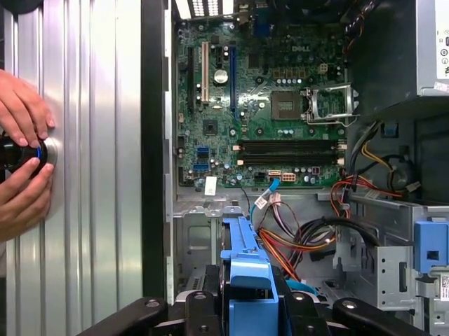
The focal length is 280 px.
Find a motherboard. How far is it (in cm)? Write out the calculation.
Pixel: (262, 98)
Opposite edges: (263, 185), (265, 30)
Span in the image = sqrt((265 - 263)**2 + (185 - 30)**2) = 155 px
Actual span ~ 22.3 cm
Depth = focal length * actual span / span in the image = 280 * 22.3 / 155 = 40.3 cm
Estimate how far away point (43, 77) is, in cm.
42.9
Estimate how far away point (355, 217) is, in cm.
37.1
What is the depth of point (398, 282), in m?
0.26
